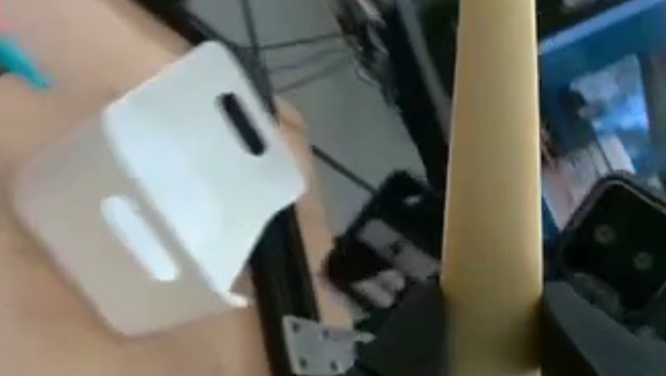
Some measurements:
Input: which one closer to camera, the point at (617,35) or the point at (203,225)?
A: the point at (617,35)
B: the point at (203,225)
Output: B
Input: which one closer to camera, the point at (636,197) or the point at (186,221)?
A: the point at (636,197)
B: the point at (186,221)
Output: A
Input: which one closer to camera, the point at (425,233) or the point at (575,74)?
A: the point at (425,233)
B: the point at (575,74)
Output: A
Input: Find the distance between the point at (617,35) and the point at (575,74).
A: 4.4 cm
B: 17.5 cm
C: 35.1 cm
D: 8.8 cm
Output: D
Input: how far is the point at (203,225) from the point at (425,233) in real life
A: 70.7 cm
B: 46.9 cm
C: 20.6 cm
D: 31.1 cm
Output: D
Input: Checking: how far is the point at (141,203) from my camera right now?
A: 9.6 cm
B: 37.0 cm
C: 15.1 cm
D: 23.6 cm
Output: B
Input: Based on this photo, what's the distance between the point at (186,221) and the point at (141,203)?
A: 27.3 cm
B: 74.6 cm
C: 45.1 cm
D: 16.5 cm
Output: D
